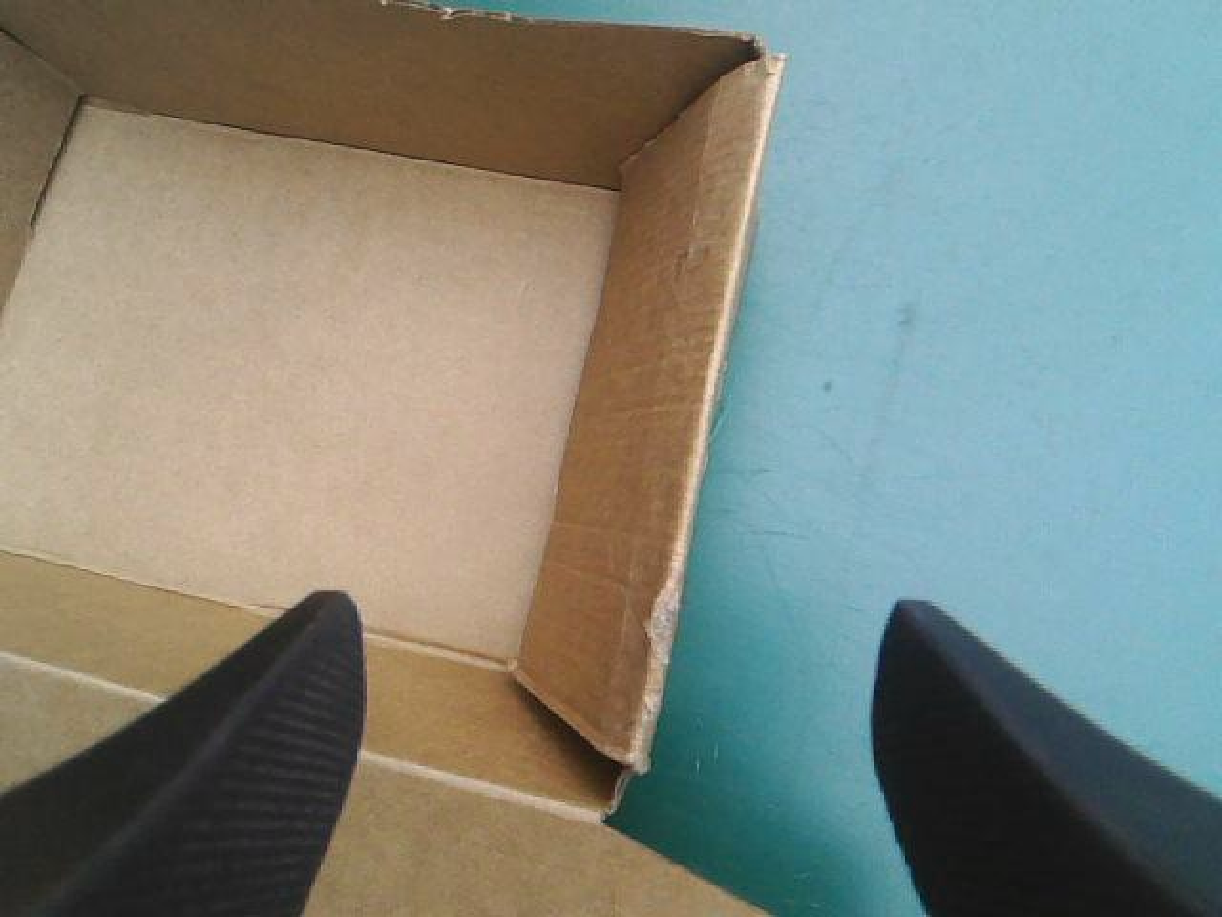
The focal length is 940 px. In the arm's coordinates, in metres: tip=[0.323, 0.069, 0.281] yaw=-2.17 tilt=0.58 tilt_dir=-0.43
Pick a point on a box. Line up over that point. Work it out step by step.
Box: pixel (371, 281)
Spot straight below the gripper: (657, 643)
Error right in the picture: about -0.112 m
Error up in the picture: about 0.127 m
Picture right, in the arm's axes = (cos(yaw), sin(yaw)) = (cos(-2.17), sin(-2.17)) = (-0.564, -0.826)
Picture up, in the arm's axes = (-sin(yaw), cos(yaw)) = (0.826, -0.564)
Move = error right * picture right + error up * picture up = -0.112 * (-0.564, -0.826) + 0.127 * (0.826, -0.564) = (0.168, 0.021) m
New position = tip + move = (0.323, 0.069) + (0.168, 0.021) = (0.491, 0.090) m
Length of the move = sqrt(0.168^2 + 0.021^2) = 0.169 m
Lined up before moving (within 0.02 m)? 0.169 >= 0.02, so no
